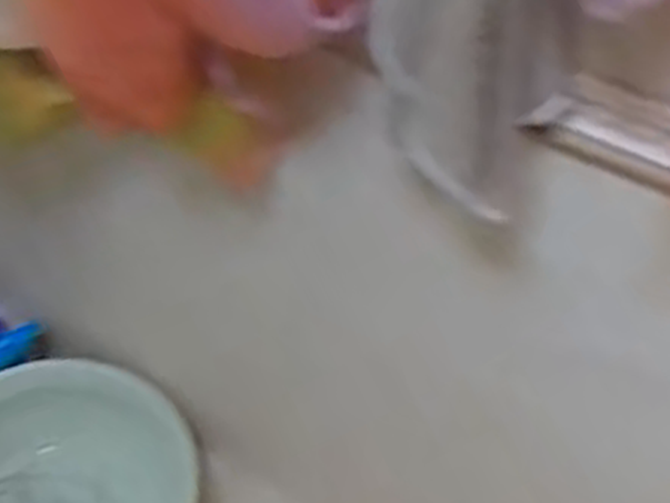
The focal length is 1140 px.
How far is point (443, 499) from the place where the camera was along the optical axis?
129.8 centimetres

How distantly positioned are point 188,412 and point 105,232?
252 mm

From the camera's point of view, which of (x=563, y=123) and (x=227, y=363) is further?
(x=227, y=363)

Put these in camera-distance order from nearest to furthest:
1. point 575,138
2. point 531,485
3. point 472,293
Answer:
point 575,138
point 472,293
point 531,485

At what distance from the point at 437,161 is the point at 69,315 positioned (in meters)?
0.95

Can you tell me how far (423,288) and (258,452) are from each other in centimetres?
40.9

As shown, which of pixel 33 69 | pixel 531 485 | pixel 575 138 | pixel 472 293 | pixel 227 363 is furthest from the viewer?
pixel 227 363

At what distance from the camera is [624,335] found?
1007 mm

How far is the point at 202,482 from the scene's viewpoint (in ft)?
4.82

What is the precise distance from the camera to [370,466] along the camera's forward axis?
4.352ft

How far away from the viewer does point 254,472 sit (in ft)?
4.65

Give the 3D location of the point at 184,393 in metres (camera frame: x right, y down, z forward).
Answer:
(-0.192, 0.180, 1.447)

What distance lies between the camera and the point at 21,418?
57.45 inches

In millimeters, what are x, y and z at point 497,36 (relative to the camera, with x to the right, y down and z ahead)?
(94, -124, 669)

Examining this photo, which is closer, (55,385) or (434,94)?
(434,94)

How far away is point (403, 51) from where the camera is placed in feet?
2.35

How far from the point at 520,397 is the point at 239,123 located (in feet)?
1.51

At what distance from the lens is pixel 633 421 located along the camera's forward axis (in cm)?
109.7

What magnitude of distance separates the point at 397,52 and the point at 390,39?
11 mm

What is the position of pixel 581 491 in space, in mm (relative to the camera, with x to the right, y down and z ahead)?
(260, 254, 1206)

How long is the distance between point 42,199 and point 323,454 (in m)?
0.47

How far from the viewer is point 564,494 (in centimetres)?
121.8

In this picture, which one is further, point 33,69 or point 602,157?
point 33,69
